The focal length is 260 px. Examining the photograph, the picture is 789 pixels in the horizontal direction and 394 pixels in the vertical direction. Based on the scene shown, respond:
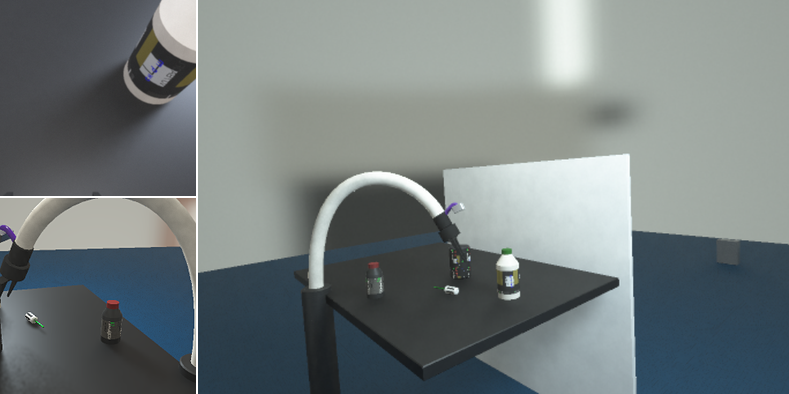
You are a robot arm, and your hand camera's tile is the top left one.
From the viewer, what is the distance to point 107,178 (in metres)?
0.238

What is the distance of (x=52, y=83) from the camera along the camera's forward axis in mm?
266

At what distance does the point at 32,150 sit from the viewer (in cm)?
23.5

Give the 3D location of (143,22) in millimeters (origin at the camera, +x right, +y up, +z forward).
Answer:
(55, 93, 325)

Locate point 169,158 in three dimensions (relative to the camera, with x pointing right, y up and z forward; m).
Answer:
(0.069, -0.059, 0.258)

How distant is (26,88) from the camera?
10.17 inches

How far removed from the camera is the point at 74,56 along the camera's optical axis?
0.936 feet

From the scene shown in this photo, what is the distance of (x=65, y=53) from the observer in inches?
11.20

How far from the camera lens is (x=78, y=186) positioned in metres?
0.230

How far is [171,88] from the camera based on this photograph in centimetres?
24.7

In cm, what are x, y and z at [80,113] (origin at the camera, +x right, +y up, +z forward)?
(-1.7, -1.6, 25.9)

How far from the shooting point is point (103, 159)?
0.803ft
